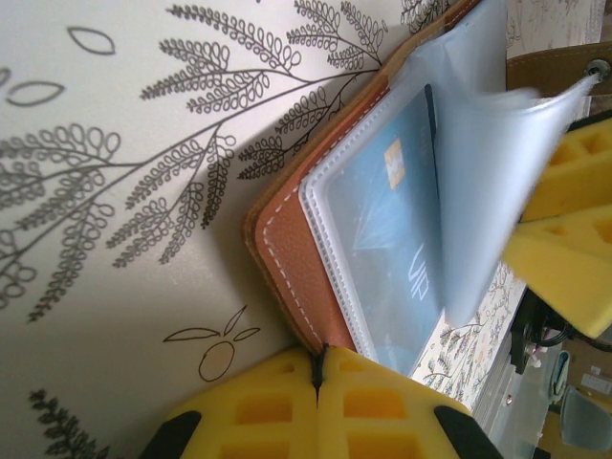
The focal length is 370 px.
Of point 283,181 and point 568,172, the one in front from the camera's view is point 283,181.
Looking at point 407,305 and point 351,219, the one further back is point 407,305.
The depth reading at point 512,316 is 31.6 cm.
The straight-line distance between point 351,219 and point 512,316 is 29.5 cm.
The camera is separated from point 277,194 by 6.7 cm.
